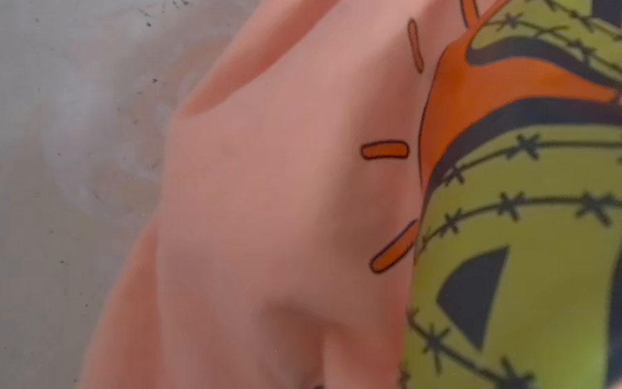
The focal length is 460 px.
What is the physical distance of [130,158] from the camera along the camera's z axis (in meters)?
0.149

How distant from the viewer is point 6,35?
0.152 metres

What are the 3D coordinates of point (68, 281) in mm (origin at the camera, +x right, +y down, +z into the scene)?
(-65, 22, 148)

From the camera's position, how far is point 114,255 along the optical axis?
14.8 centimetres

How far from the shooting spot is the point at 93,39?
0.151 metres

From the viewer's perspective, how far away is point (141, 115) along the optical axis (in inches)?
5.90

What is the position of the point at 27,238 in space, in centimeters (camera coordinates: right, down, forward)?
(-7.6, 1.0, 14.9)

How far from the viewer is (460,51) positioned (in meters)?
0.093

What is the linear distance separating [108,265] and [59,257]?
0.042 feet

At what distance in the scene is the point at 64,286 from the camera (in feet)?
0.485

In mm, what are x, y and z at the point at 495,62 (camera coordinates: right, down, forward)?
(36, -24, 82)

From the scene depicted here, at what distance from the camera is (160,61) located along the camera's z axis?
0.494ft

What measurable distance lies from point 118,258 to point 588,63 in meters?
0.132

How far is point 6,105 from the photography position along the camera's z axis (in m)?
0.151

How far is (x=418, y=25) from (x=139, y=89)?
0.089m
